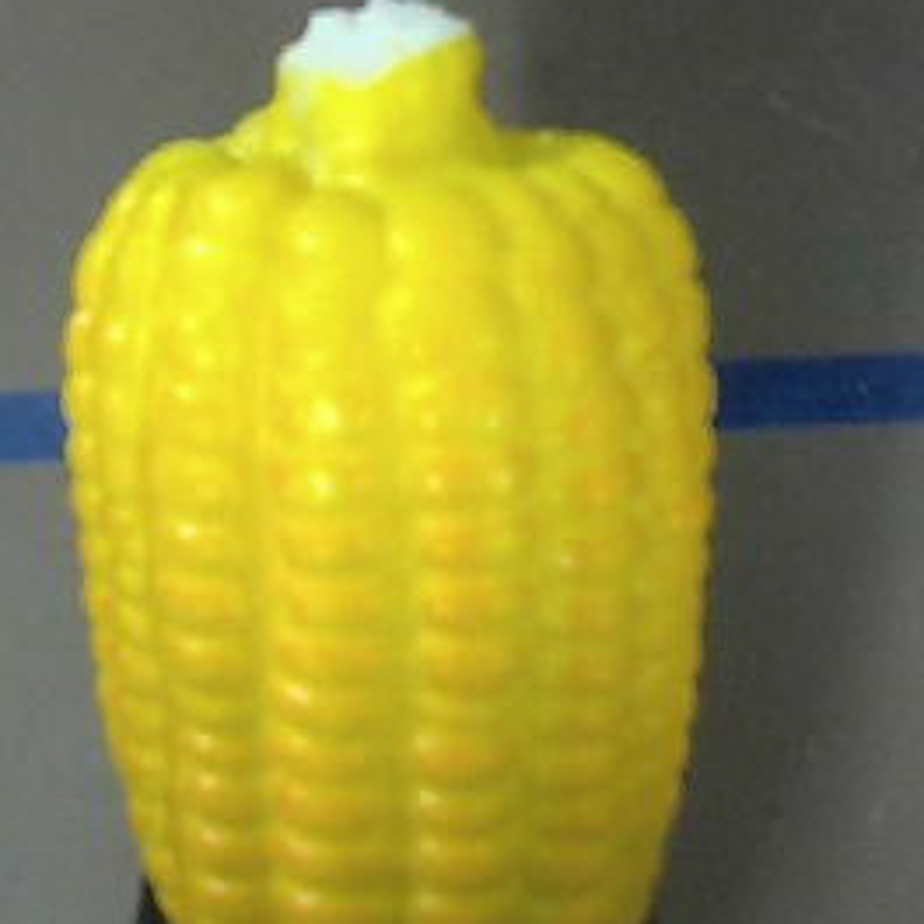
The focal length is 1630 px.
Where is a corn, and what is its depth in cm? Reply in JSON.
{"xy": [386, 341], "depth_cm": 10.5}
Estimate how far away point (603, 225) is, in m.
0.111
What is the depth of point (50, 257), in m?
0.220
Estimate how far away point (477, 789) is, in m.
0.110
